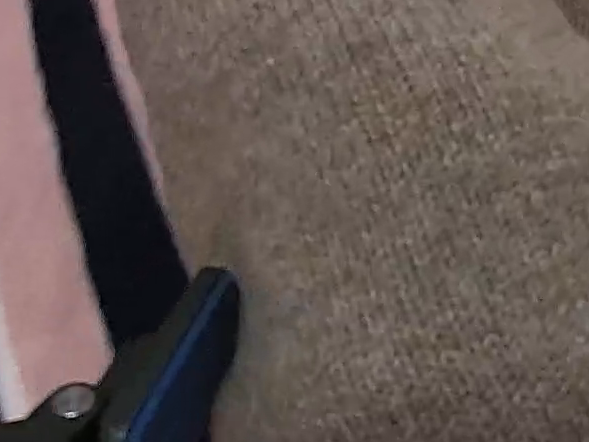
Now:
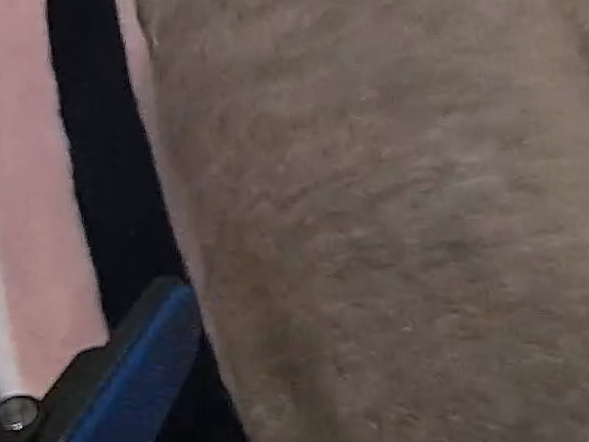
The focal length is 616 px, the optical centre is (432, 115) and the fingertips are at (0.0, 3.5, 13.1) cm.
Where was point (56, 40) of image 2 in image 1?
[43, 53]
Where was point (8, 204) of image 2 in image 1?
[1, 199]
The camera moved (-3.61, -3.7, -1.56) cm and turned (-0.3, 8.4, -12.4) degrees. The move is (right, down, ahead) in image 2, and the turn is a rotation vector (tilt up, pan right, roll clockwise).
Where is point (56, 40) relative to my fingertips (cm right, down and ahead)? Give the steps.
Same point in image 1: (43, 53)
Lens distortion: too large to triangulate
Depth: about 21.4 cm
Right of the camera: about -15.2 cm
Down from the camera: about -3.0 cm
From the fingertips = (right, down, depth) - fingertips = (-15.2, -3.0, 21.4) - (0.0, 3.5, 13.1) = (-15.2, -6.5, 8.3) cm
If I closed now, would that point be between the fingertips? no
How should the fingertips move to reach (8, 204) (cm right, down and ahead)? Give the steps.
Same point in image 1: (1, 199)
Lens distortion: too large to triangulate
Depth: about 16.7 cm
Right of the camera: about -14.0 cm
Down from the camera: about 3.0 cm
From the fingertips = (right, down, depth) - fingertips = (-14.0, 3.0, 16.7) - (0.0, 3.5, 13.1) = (-14.0, -0.5, 3.6) cm
If I closed now, would that point be between the fingertips? no
